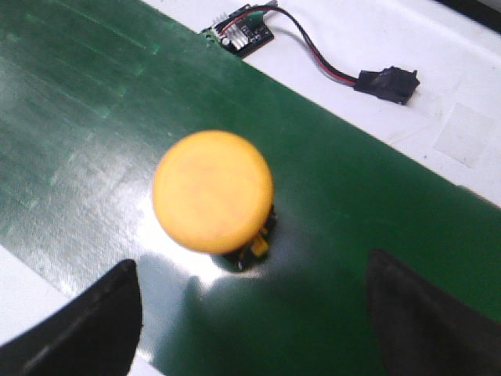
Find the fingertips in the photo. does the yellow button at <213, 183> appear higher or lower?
Higher.
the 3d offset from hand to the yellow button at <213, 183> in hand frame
Left: 1.4 centimeters; up: 2.6 centimeters; forward: 1.8 centimeters.
